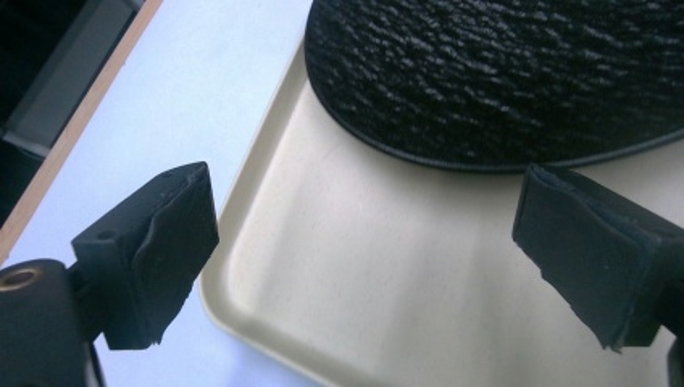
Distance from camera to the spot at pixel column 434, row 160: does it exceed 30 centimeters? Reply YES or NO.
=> NO.
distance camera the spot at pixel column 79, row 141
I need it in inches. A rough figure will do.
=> Roughly 13 inches.
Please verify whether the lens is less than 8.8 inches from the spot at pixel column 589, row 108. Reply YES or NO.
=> YES.
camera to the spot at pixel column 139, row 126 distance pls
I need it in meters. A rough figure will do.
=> Roughly 0.29 meters.
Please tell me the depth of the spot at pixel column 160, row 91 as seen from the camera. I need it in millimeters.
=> Roughly 294 millimeters.
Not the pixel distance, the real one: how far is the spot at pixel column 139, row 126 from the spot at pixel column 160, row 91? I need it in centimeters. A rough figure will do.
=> Roughly 4 centimeters.
